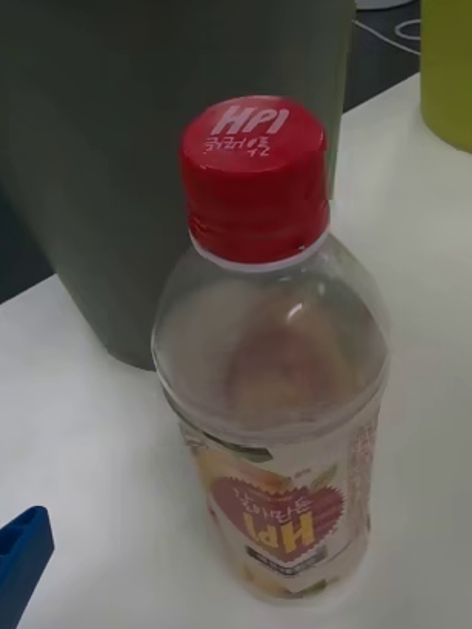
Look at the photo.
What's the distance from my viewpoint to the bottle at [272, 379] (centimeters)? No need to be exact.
around 15 cm
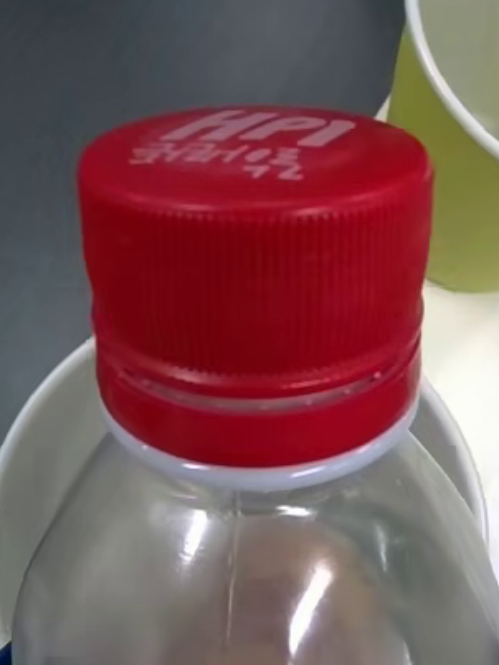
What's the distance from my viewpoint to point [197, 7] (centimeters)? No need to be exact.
around 137 cm
